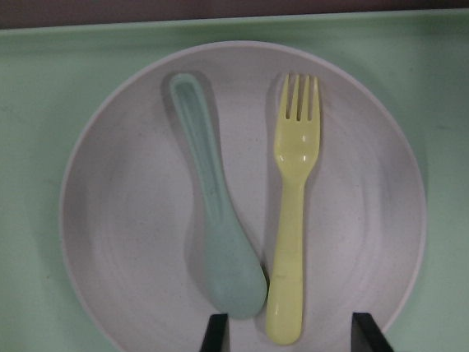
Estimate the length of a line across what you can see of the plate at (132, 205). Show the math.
Real size ~ 19.5 cm
Edge pixels: (66, 168), (420, 262)
Size in the image = sqrt((420 - 66)**2 + (262 - 168)**2) = 366 px
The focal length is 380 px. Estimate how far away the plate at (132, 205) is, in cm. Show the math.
Depth = focal length * real size / size in the image = 380 * 19.5 / 366 = 20.2 cm
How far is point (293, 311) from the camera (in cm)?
23.3
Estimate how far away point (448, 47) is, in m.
0.216
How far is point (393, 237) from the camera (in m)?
0.221
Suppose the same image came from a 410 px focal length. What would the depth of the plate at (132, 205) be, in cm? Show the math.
Depth = focal length * real size / size in the image = 410 * 19.5 / 366 = 21.8 cm
